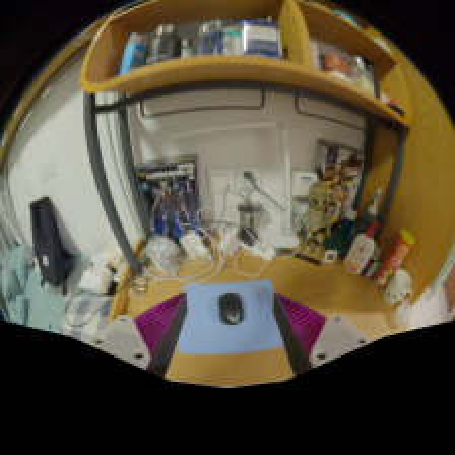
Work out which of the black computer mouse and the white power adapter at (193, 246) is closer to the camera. black computer mouse
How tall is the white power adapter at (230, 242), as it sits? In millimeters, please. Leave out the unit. 100
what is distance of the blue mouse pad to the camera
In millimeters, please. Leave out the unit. 385
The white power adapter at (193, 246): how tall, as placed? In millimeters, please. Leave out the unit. 63
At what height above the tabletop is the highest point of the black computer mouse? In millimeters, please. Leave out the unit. 48
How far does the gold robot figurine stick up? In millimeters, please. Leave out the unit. 218
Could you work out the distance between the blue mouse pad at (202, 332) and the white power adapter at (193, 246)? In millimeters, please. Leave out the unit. 273
